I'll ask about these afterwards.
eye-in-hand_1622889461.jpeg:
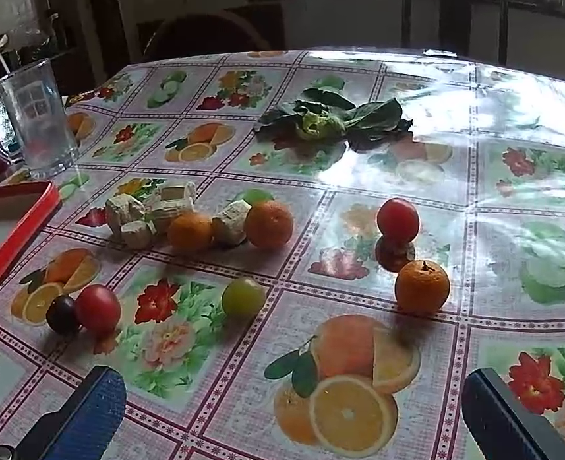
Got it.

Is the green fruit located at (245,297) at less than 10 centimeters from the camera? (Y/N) N.
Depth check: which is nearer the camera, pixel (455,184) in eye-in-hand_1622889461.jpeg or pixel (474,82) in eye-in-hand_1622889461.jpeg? pixel (455,184) in eye-in-hand_1622889461.jpeg
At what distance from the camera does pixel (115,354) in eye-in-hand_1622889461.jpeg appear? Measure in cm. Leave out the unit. 23.9
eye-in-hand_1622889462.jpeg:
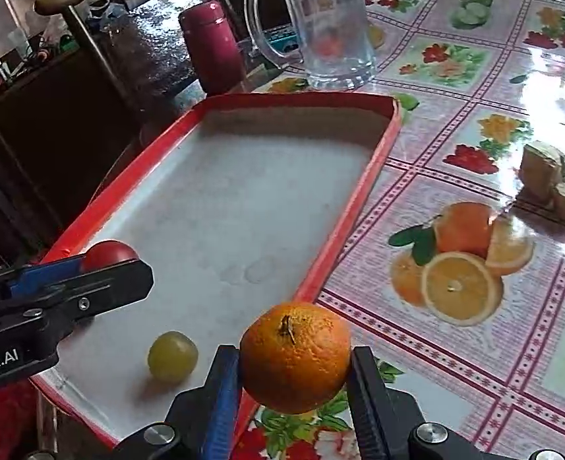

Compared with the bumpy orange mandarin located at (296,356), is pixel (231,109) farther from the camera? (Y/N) Y.
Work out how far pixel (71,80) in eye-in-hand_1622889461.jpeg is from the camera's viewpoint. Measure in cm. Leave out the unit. 150.8
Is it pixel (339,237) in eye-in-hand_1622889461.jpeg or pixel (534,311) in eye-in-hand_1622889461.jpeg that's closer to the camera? pixel (534,311) in eye-in-hand_1622889461.jpeg
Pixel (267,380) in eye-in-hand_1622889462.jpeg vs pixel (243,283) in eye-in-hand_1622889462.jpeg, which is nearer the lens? pixel (267,380) in eye-in-hand_1622889462.jpeg
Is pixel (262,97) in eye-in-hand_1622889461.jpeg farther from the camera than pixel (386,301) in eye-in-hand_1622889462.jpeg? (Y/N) Y.
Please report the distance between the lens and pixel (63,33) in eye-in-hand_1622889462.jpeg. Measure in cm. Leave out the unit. 108.2
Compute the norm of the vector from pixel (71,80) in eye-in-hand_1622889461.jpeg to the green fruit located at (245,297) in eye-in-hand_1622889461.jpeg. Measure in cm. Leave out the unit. 169.3
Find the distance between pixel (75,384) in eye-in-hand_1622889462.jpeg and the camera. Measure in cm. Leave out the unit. 21.7
